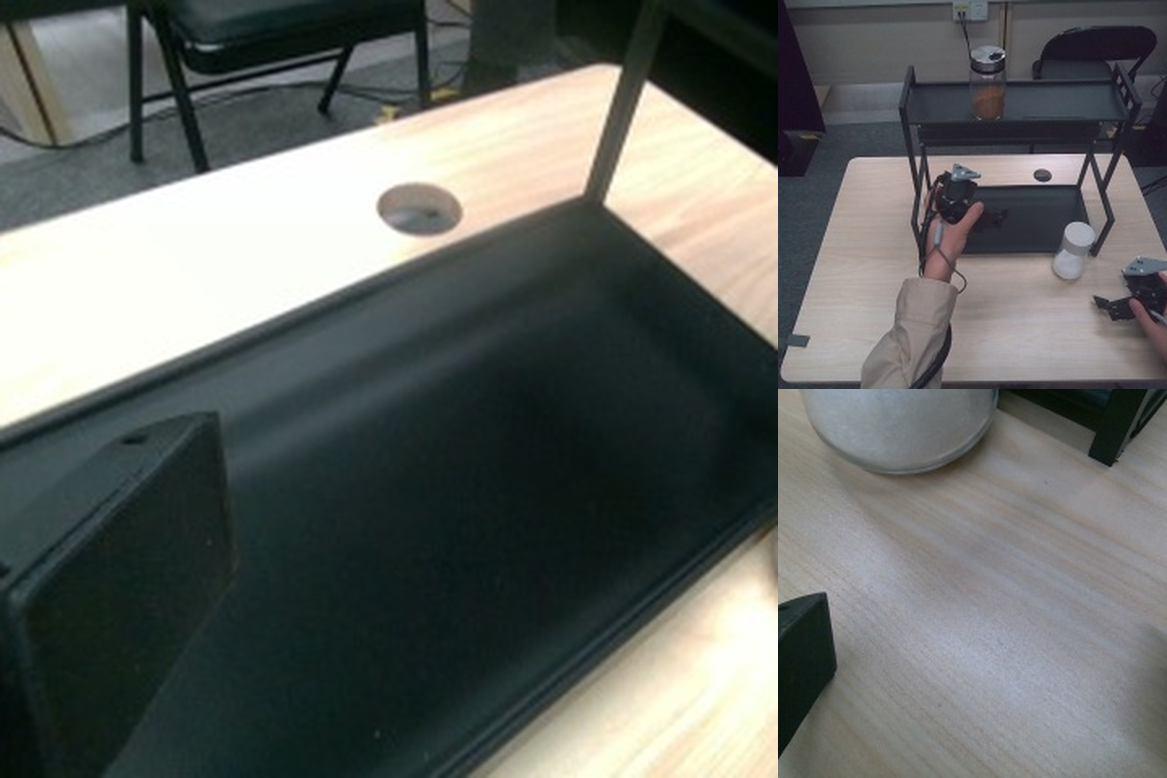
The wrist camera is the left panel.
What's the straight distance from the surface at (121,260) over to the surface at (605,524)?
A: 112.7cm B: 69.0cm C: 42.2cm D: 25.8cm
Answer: D: 25.8cm
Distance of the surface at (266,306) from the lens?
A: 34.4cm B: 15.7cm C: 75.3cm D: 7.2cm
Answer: A: 34.4cm
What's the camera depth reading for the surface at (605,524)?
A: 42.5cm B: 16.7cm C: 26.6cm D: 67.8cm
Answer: C: 26.6cm
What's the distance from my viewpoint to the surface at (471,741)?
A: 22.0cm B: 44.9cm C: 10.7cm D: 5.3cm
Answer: A: 22.0cm
